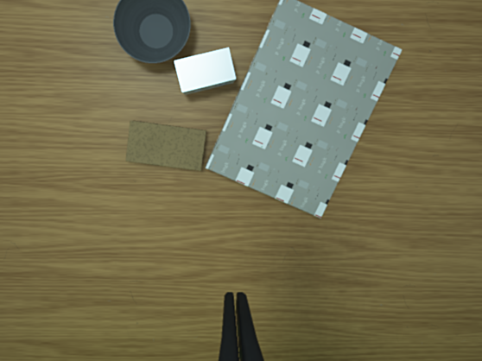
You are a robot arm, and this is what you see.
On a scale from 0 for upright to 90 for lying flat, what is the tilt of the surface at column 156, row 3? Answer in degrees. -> 40°
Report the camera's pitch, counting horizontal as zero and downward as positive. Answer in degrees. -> 79°
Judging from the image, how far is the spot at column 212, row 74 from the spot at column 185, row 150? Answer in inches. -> 4.2 in
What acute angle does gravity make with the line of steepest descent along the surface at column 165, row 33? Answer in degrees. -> 90°
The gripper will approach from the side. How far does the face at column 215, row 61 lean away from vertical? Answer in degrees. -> 90°
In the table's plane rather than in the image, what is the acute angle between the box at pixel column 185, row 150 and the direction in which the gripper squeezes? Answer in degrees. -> 7°
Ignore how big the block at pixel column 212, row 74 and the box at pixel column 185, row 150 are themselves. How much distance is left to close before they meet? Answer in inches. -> 1.7 in
